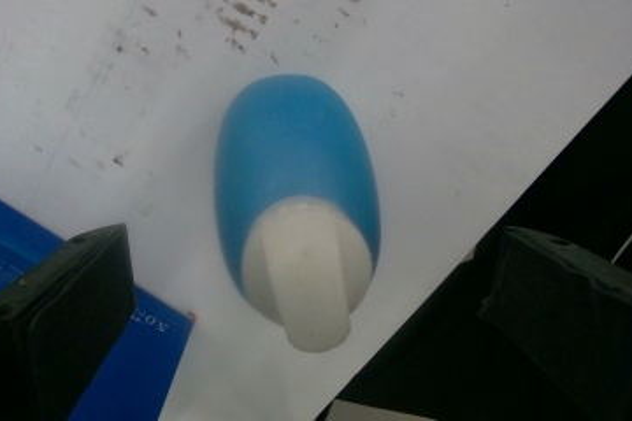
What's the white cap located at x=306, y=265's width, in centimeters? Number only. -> 3.2
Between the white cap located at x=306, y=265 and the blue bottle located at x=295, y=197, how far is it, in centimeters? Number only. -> 2.3
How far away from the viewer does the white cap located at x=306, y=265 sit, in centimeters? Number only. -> 8.6
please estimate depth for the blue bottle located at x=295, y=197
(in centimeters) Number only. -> 10.3
